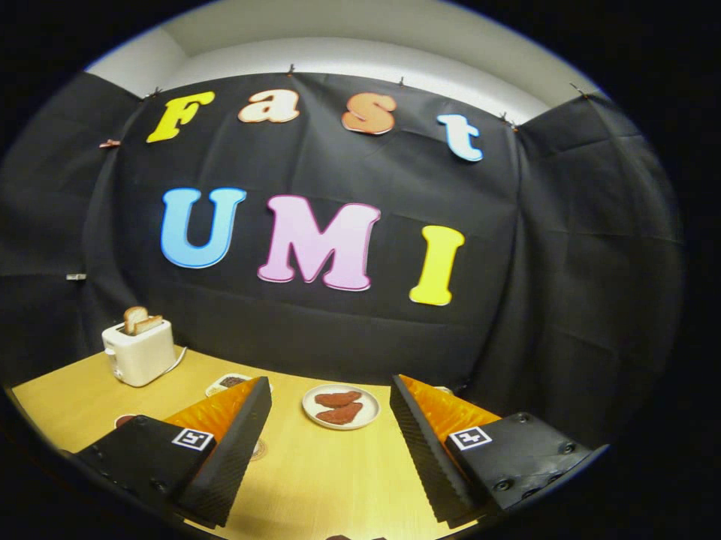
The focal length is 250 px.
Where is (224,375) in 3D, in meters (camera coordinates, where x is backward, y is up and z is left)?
(-0.583, -0.358, 0.396)

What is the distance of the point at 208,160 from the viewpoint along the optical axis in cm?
66.5

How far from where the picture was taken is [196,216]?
2.200 feet

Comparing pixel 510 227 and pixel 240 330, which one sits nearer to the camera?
pixel 240 330

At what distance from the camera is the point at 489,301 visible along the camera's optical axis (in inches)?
31.93

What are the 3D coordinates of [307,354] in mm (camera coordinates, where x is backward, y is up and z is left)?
(-735, -312, 166)

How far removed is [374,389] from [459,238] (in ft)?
2.04

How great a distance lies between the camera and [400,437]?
0.44 metres

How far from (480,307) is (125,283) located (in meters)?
1.38

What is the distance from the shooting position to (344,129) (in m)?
0.72

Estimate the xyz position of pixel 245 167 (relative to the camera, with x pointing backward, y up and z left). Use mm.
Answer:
(-686, 397, 370)

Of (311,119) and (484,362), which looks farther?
(484,362)

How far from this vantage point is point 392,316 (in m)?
0.76

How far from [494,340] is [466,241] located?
44.4 cm

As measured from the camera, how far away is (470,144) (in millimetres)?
788

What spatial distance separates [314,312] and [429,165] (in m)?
0.69

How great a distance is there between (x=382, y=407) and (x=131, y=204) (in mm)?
1234

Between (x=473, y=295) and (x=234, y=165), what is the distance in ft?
3.17

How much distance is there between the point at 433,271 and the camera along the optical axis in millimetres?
777

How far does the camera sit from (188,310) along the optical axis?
0.68 meters
